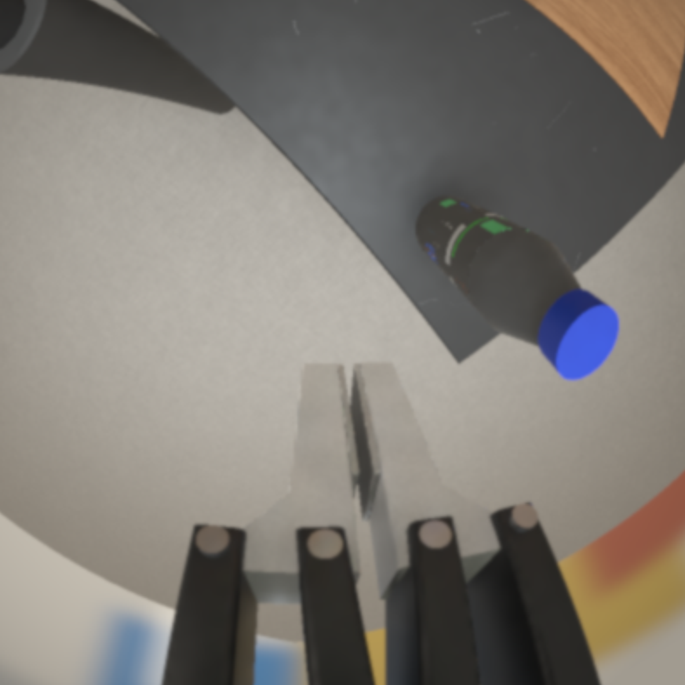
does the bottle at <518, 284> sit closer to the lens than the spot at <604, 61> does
yep
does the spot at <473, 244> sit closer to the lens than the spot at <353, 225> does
yep
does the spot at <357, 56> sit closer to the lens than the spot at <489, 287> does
nope
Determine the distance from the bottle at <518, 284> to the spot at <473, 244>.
38 millimetres
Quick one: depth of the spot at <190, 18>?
137 millimetres
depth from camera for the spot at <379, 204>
219 millimetres
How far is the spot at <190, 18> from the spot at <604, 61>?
312 millimetres
